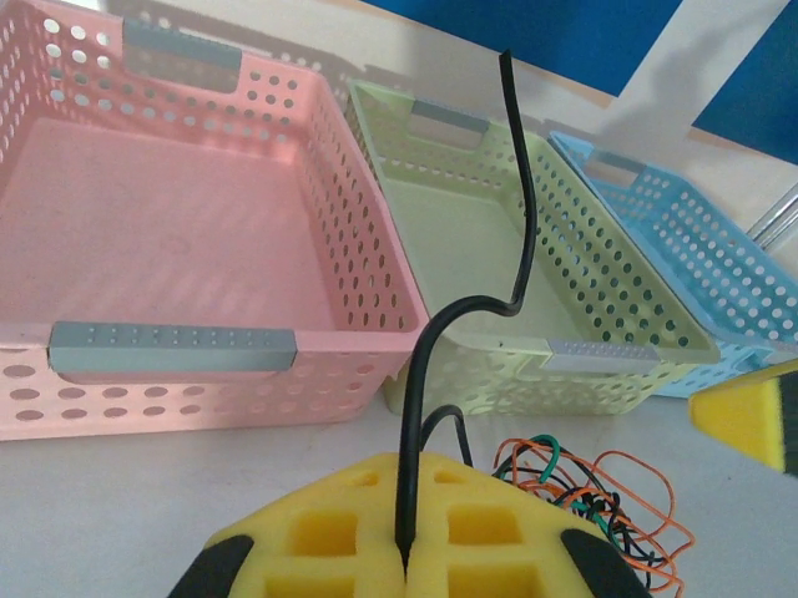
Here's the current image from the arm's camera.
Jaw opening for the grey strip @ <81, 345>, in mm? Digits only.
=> 16
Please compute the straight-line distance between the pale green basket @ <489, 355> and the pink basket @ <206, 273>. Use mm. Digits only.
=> 182
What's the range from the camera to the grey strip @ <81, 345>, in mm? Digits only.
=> 154
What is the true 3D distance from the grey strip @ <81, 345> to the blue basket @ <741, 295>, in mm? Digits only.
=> 571
